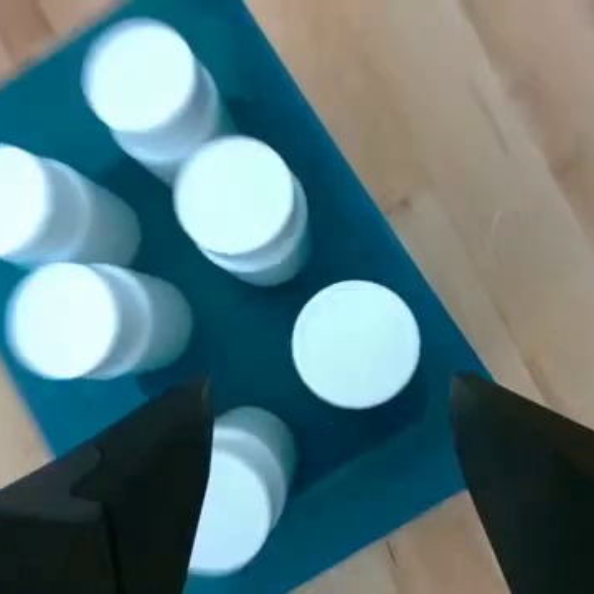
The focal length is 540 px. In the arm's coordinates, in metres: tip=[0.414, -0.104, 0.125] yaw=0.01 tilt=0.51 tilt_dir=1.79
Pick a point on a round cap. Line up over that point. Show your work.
Round cap: pixel (355, 337)
Going straight down, the gripper lands at: (338, 392)
Offset right in the image ≈ 0.005 m
Offset up in the image ≈ 0.015 m
Image right, in the arm's axes = (cos(yaw), sin(yaw)) = (cos(0.01), sin(0.01)) = (1.000, 0.010)
Image up, in the arm's axes = (-sin(yaw), cos(yaw)) = (-0.010, 1.000)
Move = offset right × image right + offset up × image up = 0.005 × (1.000, 0.010) + 0.015 × (-0.010, 1.000) = (0.005, 0.015) m
Goal = tip + move = (0.414, -0.104) + (0.005, 0.015) = (0.419, -0.089) m
Length of the move = √(0.005² + 0.015²) = 0.016 m
Lined up before moving (within 0.02 m)? 0.016 < 0.02, so yes
